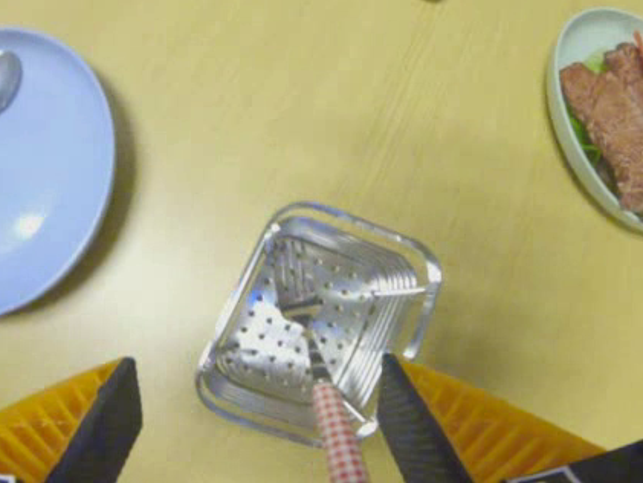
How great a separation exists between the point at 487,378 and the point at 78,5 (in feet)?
1.36

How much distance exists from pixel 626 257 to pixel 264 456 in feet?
0.96

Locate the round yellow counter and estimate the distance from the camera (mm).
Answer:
(234, 63), 310 mm

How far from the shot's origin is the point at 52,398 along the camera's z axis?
0.375ft

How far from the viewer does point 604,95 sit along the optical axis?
0.31 m

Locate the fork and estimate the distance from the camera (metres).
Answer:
[336,424], 0.177 metres

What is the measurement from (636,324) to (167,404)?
0.33m

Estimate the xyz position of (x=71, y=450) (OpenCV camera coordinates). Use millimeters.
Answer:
(-53, 56, 92)

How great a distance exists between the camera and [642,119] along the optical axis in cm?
29.8

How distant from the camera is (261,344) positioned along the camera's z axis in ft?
0.88

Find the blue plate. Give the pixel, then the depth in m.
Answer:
[51, 187], 0.276 m

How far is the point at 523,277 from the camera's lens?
313 millimetres

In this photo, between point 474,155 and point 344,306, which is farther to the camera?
point 474,155

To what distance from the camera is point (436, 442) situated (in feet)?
0.35

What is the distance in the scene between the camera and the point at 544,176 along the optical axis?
0.33 meters

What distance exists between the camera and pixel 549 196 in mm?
323

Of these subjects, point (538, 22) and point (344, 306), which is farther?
point (538, 22)

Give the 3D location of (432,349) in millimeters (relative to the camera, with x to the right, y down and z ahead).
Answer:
(69, 77, 298)

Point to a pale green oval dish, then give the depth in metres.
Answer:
(567, 133), 0.302 metres

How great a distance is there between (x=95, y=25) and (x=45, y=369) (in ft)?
0.90

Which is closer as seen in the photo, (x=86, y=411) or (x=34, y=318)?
(x=86, y=411)

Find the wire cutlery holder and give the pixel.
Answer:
(321, 320)
